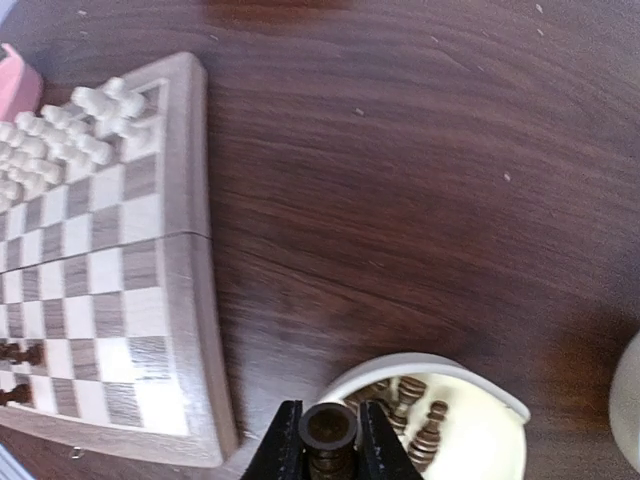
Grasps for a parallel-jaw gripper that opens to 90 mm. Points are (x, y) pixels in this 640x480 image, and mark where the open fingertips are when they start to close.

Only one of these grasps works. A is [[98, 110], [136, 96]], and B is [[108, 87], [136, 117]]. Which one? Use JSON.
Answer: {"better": "B", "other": "too_narrow"}

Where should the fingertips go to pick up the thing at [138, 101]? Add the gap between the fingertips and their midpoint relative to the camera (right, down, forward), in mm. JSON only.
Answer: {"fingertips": [[86, 120], [147, 82]], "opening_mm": 60, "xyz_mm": [-156, -101, 205]}

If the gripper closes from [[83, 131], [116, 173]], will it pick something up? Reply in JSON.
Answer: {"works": false, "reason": "blocked"}

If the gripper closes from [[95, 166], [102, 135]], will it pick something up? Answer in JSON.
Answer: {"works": true}

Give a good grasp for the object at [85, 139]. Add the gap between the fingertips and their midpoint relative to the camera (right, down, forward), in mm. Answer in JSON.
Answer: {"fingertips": [[93, 173], [104, 129]], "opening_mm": 35, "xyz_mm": [-164, -62, 203]}

